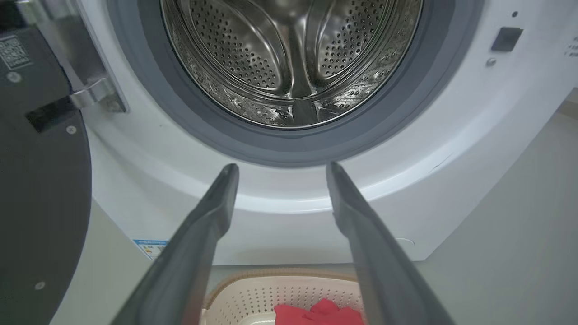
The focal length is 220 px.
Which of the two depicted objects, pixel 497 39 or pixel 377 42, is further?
pixel 377 42

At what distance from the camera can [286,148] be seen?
31.8 centimetres

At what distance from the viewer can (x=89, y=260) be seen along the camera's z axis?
0.533 meters

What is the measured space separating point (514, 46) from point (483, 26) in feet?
0.144

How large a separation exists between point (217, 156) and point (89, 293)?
19.36 inches

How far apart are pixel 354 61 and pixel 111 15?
0.570 metres

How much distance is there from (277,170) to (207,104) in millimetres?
142

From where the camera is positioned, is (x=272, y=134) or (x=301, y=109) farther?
(x=301, y=109)

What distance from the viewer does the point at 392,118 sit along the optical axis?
26.7cm

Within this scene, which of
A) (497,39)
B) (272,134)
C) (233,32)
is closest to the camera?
(497,39)

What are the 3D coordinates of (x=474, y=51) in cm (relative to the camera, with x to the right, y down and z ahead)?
(19.0, -10.7, 21.7)

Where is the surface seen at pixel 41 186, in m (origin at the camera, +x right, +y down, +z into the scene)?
(-0.219, 0.026, 0.190)

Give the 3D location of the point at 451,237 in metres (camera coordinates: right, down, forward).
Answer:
(0.426, 0.209, 0.565)

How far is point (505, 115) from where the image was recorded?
9.50 inches

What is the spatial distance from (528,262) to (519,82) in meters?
0.553

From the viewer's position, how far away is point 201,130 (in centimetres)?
28.0

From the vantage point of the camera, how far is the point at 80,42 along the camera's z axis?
0.671ft

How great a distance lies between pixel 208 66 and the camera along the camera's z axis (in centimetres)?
60.7

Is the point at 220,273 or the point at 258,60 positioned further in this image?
the point at 258,60

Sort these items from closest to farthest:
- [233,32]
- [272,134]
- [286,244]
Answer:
[272,134]
[286,244]
[233,32]

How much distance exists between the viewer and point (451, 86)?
0.798 ft

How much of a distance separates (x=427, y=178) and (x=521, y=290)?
1.477 feet

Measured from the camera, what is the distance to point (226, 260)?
0.476m
